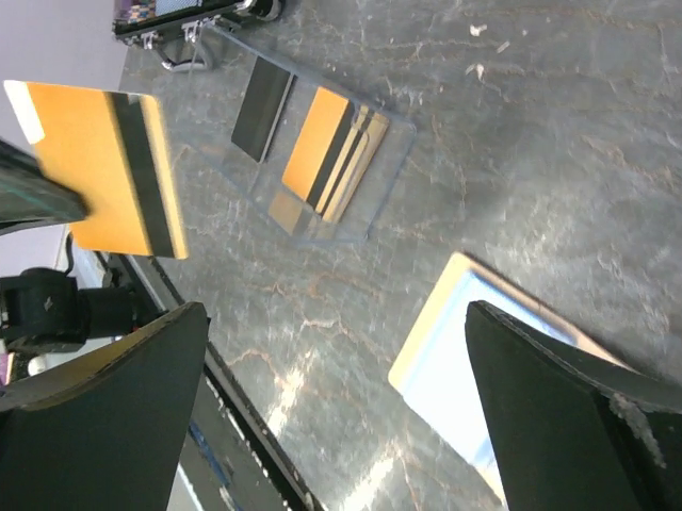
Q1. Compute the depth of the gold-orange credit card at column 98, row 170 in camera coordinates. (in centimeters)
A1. Roughly 19.1 centimeters.

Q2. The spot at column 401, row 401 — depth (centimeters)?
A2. 31.1 centimeters from the camera.

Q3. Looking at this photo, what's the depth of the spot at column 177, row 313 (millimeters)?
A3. It's 128 millimeters away.

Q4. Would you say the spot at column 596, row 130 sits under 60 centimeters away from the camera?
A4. yep

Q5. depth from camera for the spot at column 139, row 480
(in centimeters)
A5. 9.7 centimeters or so.

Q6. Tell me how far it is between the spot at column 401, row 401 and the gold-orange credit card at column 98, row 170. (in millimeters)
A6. Estimated: 230 millimeters.

